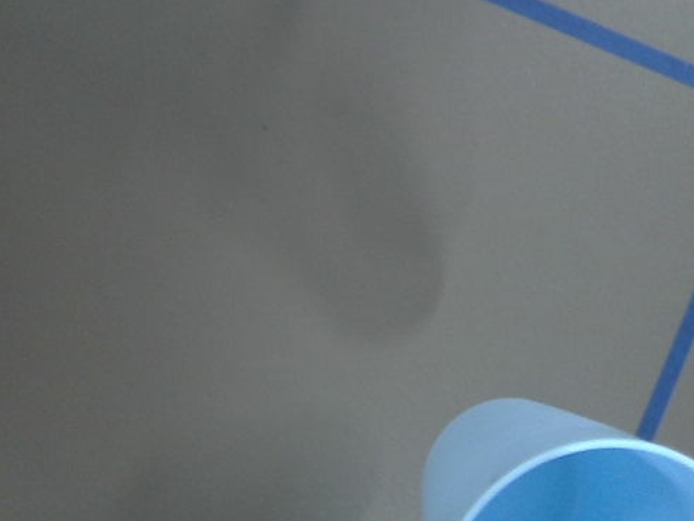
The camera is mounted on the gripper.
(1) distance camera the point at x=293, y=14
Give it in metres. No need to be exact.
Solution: It's about 0.28 m away.
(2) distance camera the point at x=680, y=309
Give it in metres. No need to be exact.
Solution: It's about 0.31 m away.
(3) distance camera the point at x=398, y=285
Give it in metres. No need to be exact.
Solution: It's about 0.30 m away.
